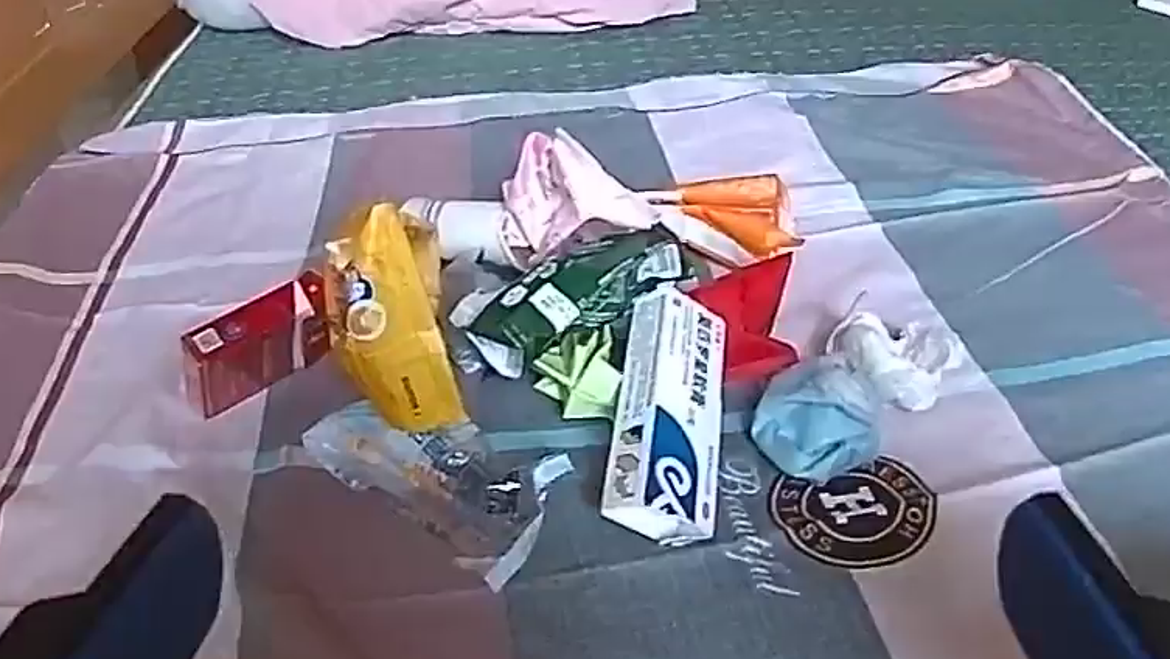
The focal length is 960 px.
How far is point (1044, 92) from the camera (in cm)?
83.0
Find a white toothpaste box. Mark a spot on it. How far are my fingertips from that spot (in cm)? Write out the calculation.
Where the fingertips would meet: at (604, 484), depth ~ 13.1 cm
White toothpaste box: at (665, 420), depth ~ 43.5 cm
Forward = object depth - fingertip depth = 43.5 - 13.1 = 30.4 cm
Right of the fingertips ~ 2.8 cm
Down from the fingertips ~ 5.1 cm
Total distance = sqrt(forward**2 + right**2 + down**2) = sqrt(30.4**2 + 2.8**2 + 5.1**2) = 31.0 cm
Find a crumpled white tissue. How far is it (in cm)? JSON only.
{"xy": [895, 358], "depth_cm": 47.7}
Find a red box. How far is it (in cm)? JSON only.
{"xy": [250, 342], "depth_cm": 47.8}
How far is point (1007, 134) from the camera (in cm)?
77.5
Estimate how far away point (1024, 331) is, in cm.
54.5
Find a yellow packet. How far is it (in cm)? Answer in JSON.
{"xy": [398, 334], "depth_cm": 43.5}
